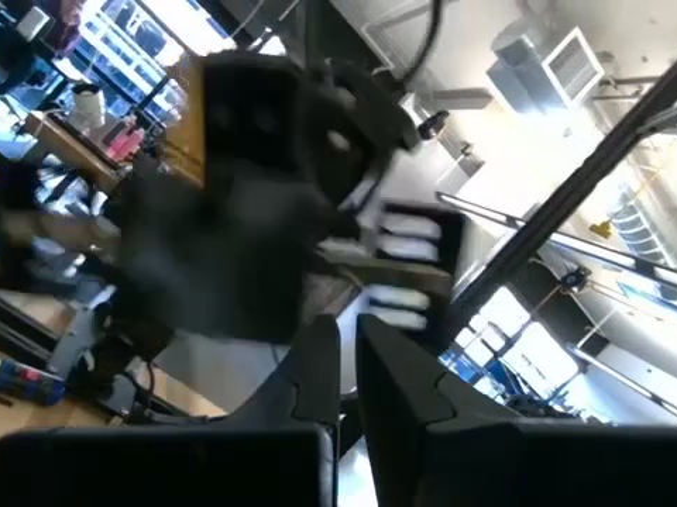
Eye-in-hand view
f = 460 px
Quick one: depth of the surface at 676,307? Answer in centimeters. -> 374 centimeters
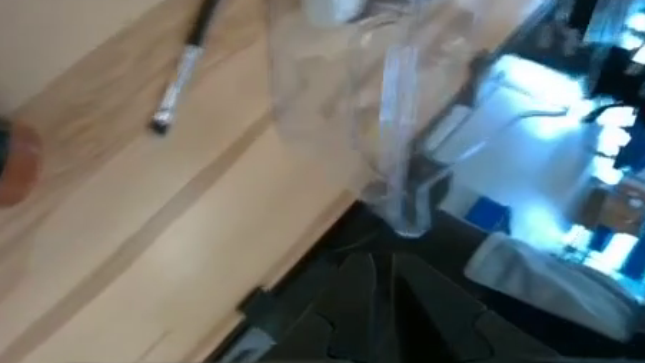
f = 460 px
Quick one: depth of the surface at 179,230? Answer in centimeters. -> 28 centimeters
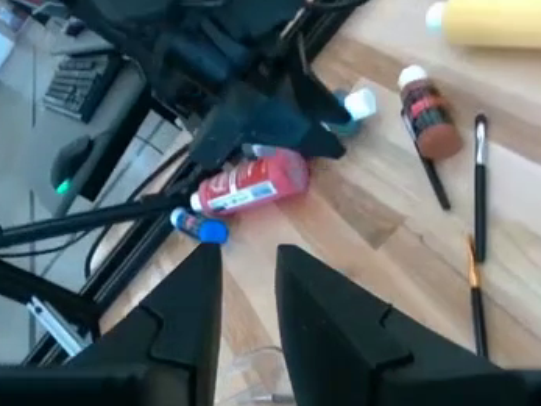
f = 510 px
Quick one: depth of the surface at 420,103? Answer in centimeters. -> 47 centimeters
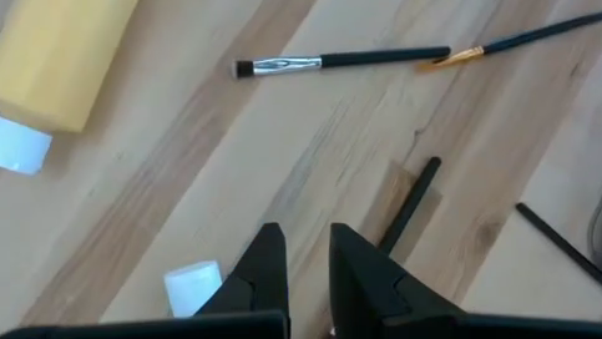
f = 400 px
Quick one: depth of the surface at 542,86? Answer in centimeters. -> 27 centimeters
